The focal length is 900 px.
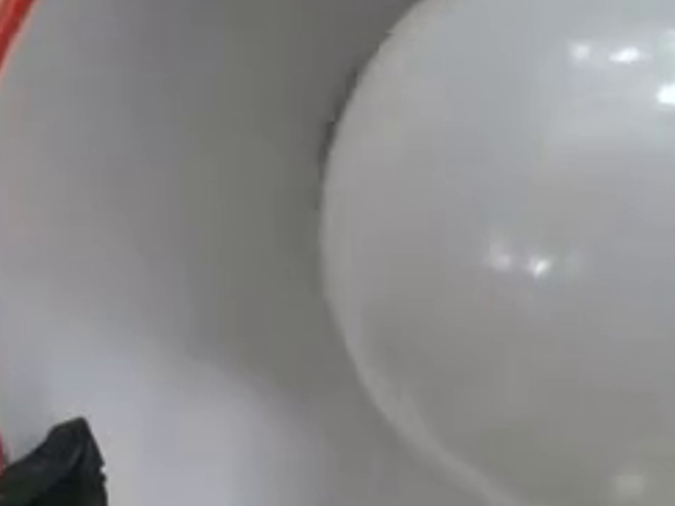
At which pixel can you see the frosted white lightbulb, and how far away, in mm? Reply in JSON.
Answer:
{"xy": [662, 200], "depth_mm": 64}

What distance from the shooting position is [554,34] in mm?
68

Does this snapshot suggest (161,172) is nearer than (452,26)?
No

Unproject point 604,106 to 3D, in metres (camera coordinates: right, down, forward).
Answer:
(0.019, -0.010, 0.066)

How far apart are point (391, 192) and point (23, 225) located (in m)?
0.047

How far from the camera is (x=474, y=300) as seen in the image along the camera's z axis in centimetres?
6.8

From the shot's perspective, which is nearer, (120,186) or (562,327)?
(562,327)

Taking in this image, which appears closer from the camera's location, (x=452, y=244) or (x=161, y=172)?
(x=452, y=244)

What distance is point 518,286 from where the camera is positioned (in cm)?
6.7

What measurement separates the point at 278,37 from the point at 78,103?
0.022 meters

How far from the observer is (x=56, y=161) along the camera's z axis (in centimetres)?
9.7

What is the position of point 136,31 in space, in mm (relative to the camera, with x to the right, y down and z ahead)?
(-20, -22, 92)

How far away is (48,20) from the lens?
0.295 feet

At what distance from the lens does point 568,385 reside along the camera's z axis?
67mm

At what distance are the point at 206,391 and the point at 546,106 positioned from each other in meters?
0.061

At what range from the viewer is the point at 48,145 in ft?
0.315

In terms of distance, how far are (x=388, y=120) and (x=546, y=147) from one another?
0.013 meters

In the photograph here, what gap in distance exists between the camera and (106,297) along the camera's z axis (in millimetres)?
104
